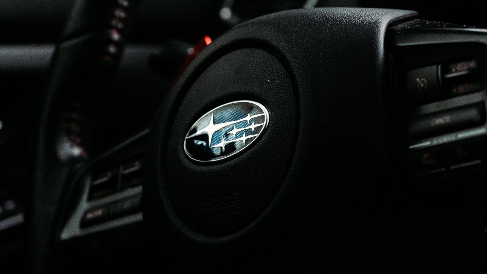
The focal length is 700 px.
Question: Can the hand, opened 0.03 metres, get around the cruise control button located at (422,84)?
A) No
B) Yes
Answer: B) Yes

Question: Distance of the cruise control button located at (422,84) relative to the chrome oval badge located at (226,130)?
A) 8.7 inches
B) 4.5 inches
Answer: B) 4.5 inches

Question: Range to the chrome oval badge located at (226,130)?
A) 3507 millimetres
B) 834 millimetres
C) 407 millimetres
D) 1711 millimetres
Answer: C) 407 millimetres

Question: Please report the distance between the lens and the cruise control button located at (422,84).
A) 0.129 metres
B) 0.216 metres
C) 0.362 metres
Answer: C) 0.362 metres

